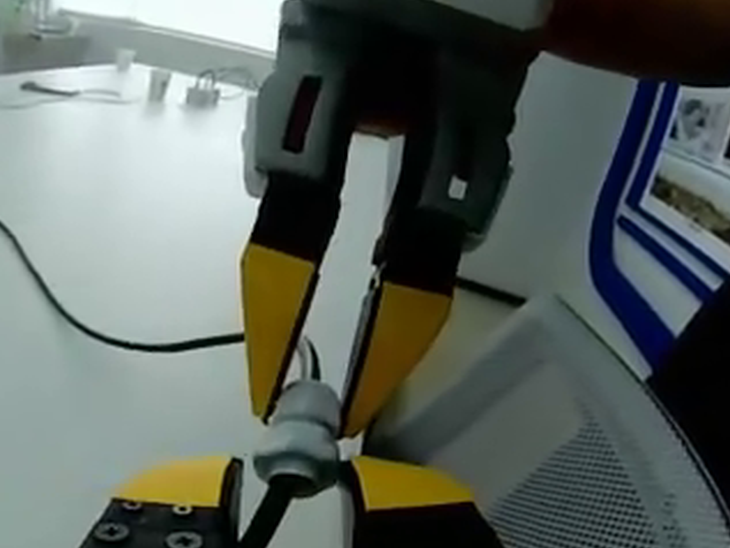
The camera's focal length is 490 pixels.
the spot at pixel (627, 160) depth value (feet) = 6
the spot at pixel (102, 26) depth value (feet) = 7
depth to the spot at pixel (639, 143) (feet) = 6
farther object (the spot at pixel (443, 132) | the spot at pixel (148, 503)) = spot at pixel (443, 132)
